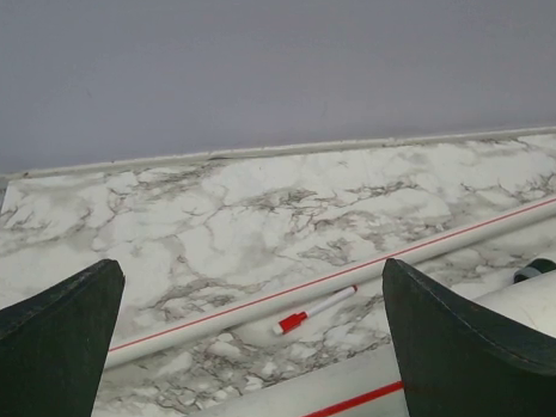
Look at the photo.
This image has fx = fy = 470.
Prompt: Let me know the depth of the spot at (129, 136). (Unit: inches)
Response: It's about 25.8 inches away.

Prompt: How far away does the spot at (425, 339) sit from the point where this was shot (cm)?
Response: I'd say 11.0 centimetres.

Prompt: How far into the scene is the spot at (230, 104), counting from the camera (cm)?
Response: Somewhere near 63.0 centimetres.

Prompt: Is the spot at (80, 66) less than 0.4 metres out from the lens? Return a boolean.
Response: False

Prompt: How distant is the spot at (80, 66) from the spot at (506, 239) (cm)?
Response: Around 57.5 centimetres.

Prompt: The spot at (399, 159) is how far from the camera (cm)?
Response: About 68.3 centimetres from the camera.

